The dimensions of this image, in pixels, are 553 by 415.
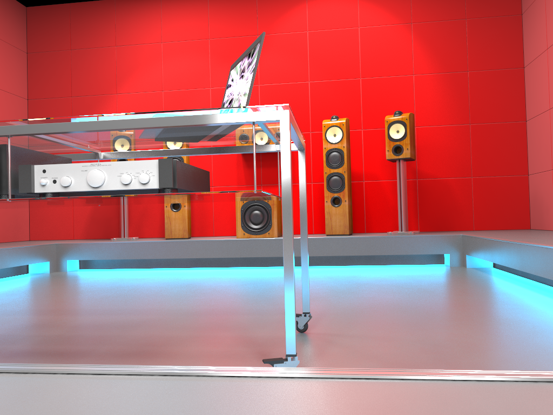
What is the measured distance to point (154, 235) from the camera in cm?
489

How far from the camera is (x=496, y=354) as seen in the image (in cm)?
138

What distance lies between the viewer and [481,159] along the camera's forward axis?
4.48 metres

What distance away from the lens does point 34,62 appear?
5.10 m

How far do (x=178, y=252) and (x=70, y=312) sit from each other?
1.82m

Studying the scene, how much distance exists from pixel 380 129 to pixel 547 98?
1412mm

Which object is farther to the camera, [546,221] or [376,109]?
[376,109]

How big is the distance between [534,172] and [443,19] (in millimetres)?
1666

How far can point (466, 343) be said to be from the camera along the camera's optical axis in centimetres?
151

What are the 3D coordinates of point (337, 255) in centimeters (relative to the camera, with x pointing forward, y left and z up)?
(386, -49, -39)

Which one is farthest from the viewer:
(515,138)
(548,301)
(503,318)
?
(515,138)

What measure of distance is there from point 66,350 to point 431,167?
3.78 meters

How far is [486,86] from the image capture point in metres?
4.49

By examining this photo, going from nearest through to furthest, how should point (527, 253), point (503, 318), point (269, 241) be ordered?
point (503, 318)
point (527, 253)
point (269, 241)

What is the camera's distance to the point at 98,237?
4.97 meters

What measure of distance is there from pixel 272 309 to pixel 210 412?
180 cm

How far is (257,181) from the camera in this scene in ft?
15.6

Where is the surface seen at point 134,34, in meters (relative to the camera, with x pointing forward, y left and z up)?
(4.96, 1.47, 1.79)

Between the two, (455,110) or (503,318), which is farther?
(455,110)

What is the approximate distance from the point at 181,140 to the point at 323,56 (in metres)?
3.39

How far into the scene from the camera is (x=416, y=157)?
4.56m

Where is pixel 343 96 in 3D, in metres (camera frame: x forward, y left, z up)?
(4.66, -0.65, 1.08)

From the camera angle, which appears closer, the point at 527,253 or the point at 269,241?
the point at 527,253
